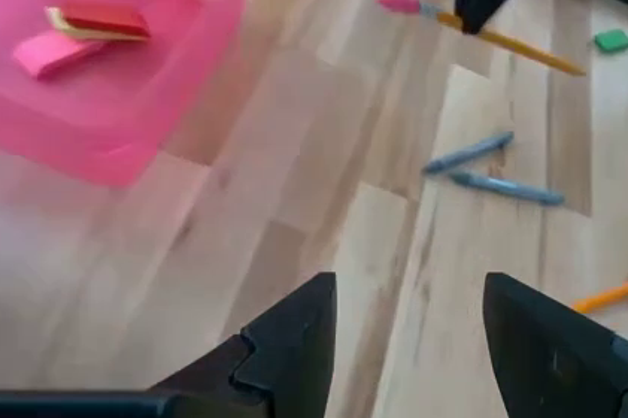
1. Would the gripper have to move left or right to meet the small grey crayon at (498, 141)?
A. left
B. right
B
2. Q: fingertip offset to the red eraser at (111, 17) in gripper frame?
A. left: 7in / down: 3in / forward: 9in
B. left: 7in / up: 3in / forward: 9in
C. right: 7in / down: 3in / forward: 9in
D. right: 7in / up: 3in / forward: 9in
B
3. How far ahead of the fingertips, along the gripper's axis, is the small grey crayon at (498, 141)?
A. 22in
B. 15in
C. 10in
C
